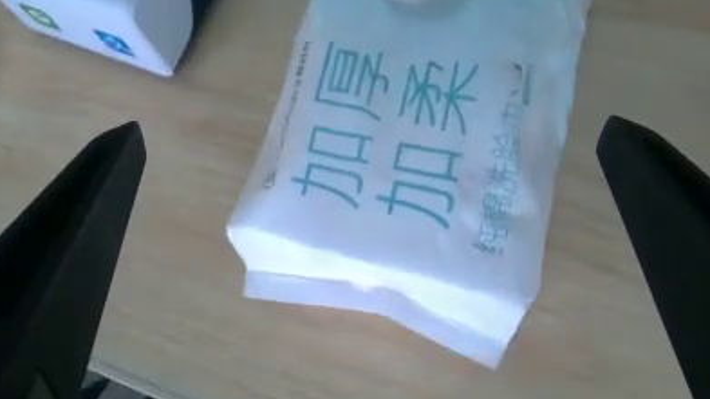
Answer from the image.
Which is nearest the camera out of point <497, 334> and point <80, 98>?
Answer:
Point <497, 334>.
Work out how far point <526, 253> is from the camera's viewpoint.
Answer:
Roughly 20.1 centimetres.
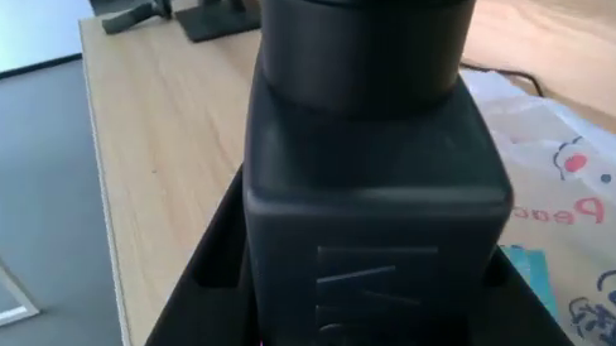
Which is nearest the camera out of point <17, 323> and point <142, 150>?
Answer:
Point <142, 150>.
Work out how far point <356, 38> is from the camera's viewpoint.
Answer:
Roughly 5.9 centimetres.
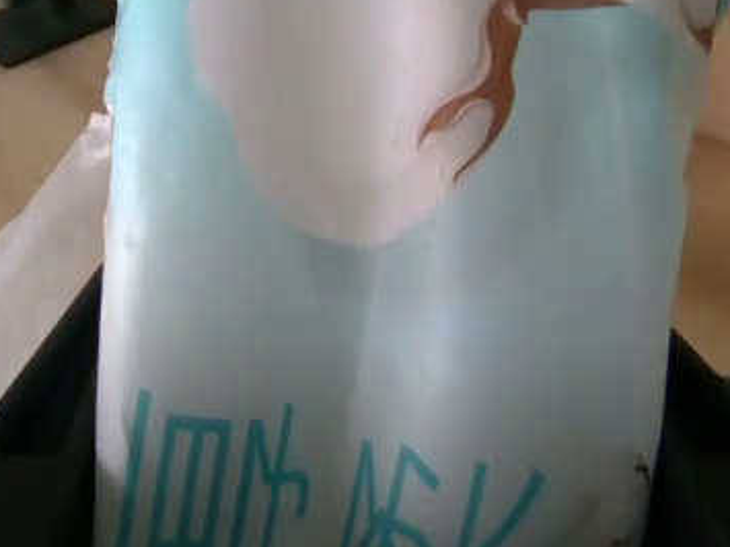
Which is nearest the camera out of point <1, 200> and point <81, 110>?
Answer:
Point <1, 200>.
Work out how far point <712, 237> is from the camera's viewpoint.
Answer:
Roughly 45.7 centimetres.
